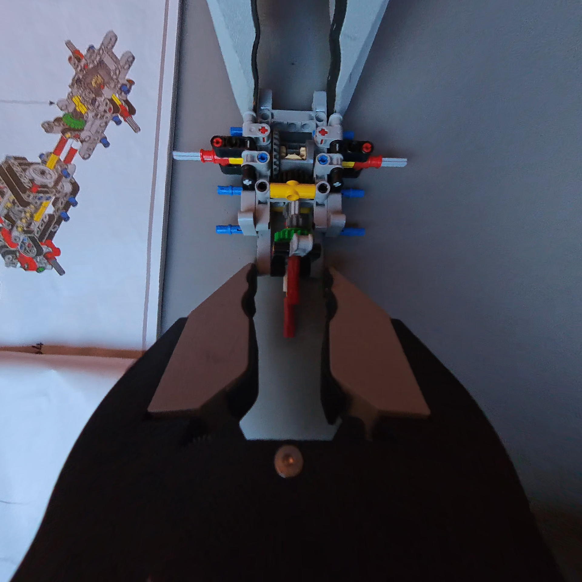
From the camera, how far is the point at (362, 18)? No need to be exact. 4 inches.
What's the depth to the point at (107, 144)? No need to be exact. 6 inches.
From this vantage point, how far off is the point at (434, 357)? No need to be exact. 3 inches.
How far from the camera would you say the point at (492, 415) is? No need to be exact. 6 inches.
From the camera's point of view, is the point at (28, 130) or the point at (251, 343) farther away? The point at (28, 130).
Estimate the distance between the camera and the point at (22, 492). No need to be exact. 5 inches.
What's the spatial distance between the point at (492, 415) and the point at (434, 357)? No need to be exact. 5 inches.
